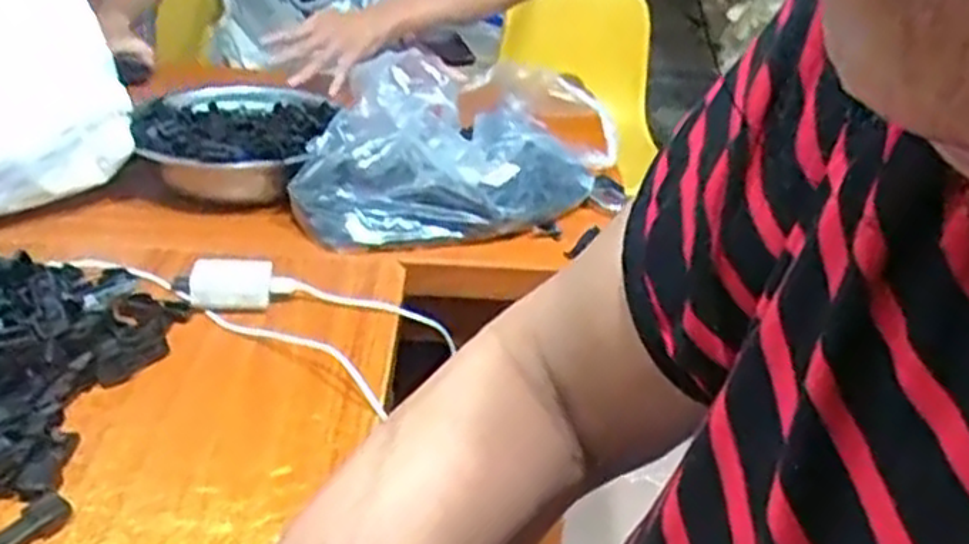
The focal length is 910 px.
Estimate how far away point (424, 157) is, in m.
0.741
